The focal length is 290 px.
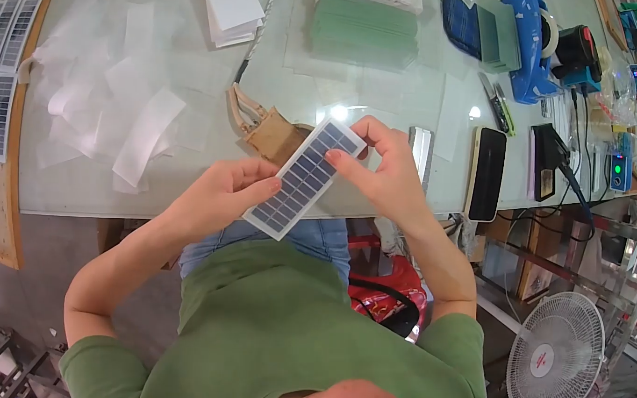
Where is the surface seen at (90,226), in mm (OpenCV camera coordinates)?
(-1004, 136, 973)

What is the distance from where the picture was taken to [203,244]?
1.596 ft

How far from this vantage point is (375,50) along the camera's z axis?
0.36 metres

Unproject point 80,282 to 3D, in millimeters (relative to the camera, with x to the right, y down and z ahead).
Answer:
(-270, 102, 236)

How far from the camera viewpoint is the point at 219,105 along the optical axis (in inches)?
13.35

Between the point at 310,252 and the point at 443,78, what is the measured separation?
376 millimetres

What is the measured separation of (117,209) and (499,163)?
62.6cm

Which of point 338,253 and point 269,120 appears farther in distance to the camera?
point 338,253

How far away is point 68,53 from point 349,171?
403 mm

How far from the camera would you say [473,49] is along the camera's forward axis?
39.7 cm

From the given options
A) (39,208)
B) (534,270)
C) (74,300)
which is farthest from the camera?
(534,270)

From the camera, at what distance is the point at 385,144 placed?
27.5 cm

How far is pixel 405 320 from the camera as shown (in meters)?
0.84

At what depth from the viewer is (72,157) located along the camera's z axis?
0.28 meters

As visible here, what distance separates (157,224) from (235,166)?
0.10m

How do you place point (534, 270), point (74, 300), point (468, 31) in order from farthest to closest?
1. point (534, 270)
2. point (468, 31)
3. point (74, 300)

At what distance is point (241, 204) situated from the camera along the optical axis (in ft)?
0.83

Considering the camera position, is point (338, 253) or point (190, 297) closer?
point (190, 297)

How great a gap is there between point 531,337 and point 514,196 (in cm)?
59.2

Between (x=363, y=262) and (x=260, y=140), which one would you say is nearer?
(x=260, y=140)

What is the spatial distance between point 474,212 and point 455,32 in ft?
1.00

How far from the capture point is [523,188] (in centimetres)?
48.2

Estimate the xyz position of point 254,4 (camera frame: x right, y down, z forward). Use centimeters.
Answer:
(-6.7, -22.3, 26.7)
